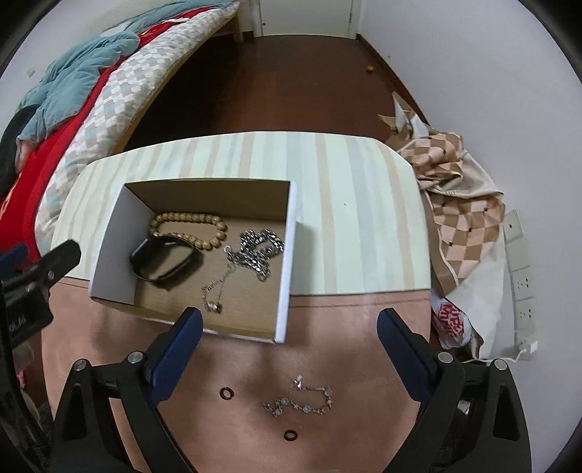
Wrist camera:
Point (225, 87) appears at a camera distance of 1.017 metres.
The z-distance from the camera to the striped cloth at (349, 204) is 0.239 metres.
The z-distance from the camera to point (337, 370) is 0.186 metres.
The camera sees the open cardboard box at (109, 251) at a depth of 0.165 metres.
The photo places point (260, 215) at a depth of 0.224 metres.
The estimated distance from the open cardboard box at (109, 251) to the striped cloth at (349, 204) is 0.256 metres.
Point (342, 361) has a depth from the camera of 0.189 metres.
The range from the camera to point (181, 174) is 0.260 metres.
